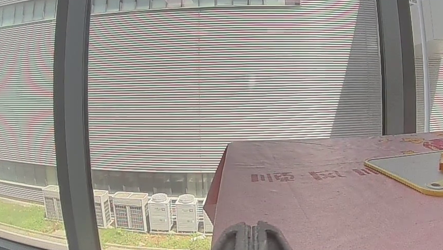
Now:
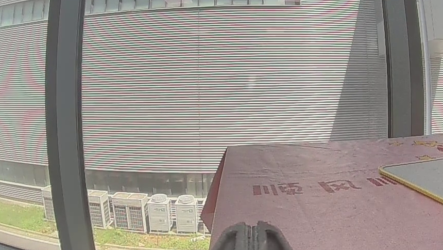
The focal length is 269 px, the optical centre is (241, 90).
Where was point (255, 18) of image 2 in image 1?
[256, 18]
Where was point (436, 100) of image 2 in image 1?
[435, 100]
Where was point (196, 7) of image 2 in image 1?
[197, 7]
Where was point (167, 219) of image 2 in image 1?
[167, 219]
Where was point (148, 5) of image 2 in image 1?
[149, 6]
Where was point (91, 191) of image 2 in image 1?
[94, 190]
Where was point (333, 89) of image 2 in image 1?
[333, 89]
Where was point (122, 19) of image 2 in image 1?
[125, 20]
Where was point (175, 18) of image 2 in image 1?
[179, 18]
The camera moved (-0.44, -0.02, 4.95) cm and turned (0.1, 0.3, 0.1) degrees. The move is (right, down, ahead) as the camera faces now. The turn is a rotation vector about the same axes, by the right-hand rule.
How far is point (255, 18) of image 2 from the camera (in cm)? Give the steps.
Match in image 1: (256, 18)
Lens distortion: small
With the camera's turn undone = (256, 18) rotated by (-0.1, -0.3, -0.1) degrees = (254, 18)
Disparity in x = 254 - 255 = -1 px, too small to triangulate
Estimated depth ≈ 112.0 cm
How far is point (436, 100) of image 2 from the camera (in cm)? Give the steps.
Match in image 1: (435, 100)
Lens distortion: too large to triangulate
Estimated depth ≈ 107.0 cm
